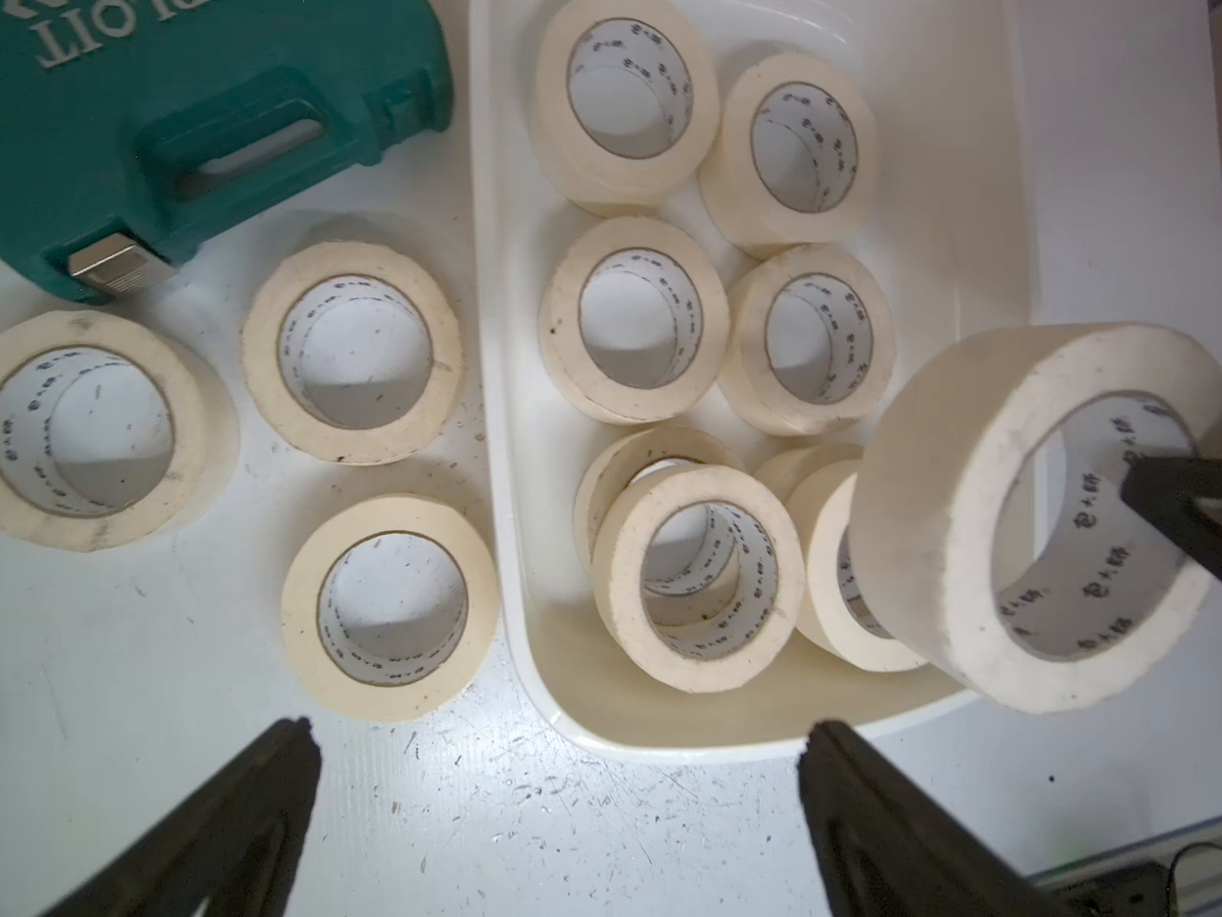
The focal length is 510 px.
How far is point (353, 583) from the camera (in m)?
0.310
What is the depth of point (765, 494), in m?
0.282
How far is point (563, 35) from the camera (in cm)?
30.3
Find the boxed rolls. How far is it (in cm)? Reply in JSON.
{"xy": [558, 319], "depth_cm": 29.7}
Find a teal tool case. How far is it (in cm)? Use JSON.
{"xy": [149, 95], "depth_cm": 24.6}
